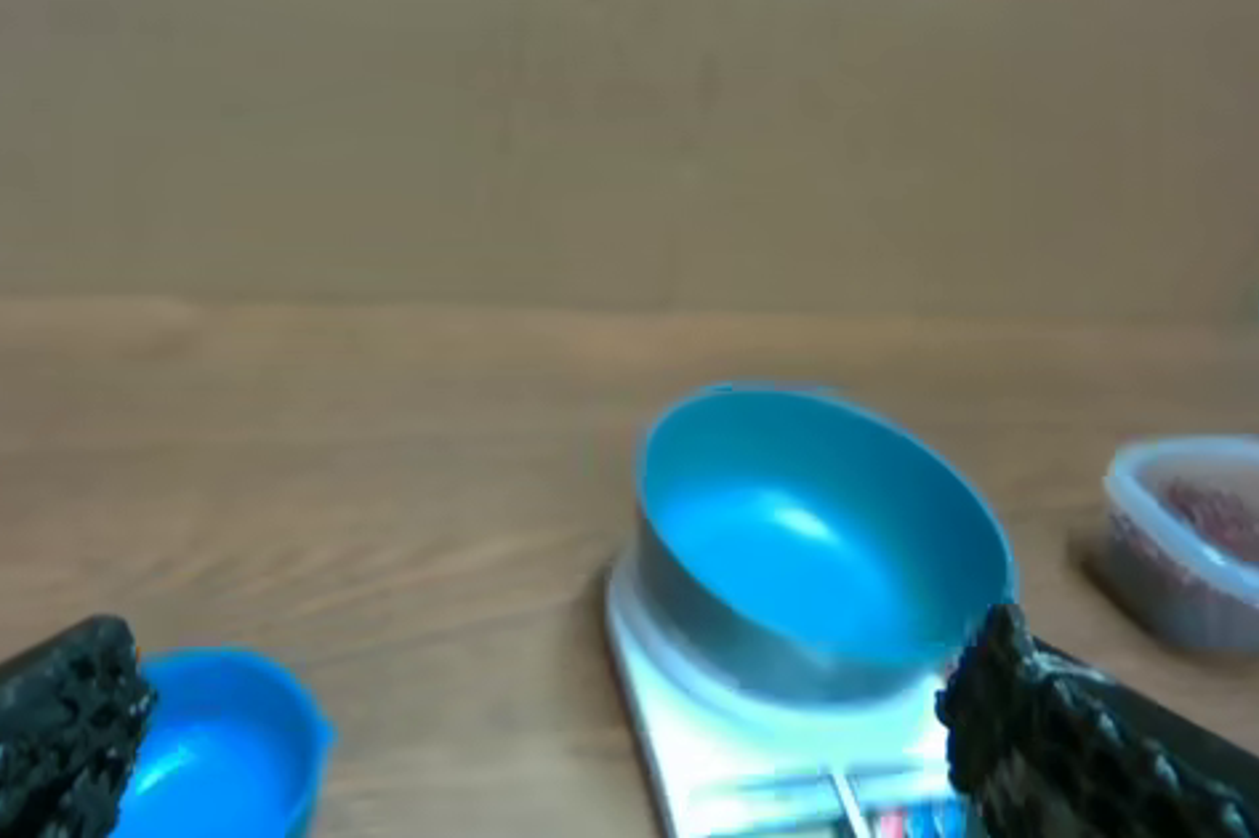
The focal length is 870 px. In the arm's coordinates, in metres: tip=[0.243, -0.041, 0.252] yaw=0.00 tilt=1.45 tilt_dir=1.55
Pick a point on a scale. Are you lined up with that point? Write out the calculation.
Scale: at (735, 772)
Going straight down, the gripper lands: below the image
Offset right in the image ~ 0.116 m
Offset up in the image ~ 0.145 m
Image right, in the arm's axes = (cos(yaw), sin(yaw)) = (cos(0.00), sin(0.00)) = (1.000, 0.000)
Image up, in the arm's axes = (-sin(yaw), cos(yaw)) = (0.000, 1.000)
Move = offset right * image right + offset up * image up = 0.116 * (1.000, 0.000) + 0.145 * (0.000, 1.000) = (0.116, 0.145) m
Target = tip + move = (0.243, -0.041) + (0.116, 0.145) = (0.359, 0.104) m
Length of the move = sqrt(0.116**2 + 0.145**2) = 0.186 m
Lined up (within 0.02 m)? 0.186 >= 0.02, so no
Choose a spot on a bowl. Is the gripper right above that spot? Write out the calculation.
Bowl: at (813, 533)
Going straight down, the gripper lands: below the image
Offset right in the image ~ 0.172 m
Offset up in the image ~ 0.272 m
Image right, in the arm's axes = (cos(yaw), sin(yaw)) = (cos(0.00), sin(0.00)) = (1.000, 0.000)
Image up, in the arm's axes = (-sin(yaw), cos(yaw)) = (0.000, 1.000)
Move = offset right * image right + offset up * image up = 0.172 * (1.000, 0.000) + 0.272 * (0.000, 1.000) = (0.172, 0.272) m
Target = tip + move = (0.243, -0.041) + (0.172, 0.272) = (0.415, 0.231) m
Length of the move = sqrt(0.172**2 + 0.272**2) = 0.322 m
Lined up (within 0.02 m)? 0.322 >= 0.02, so no
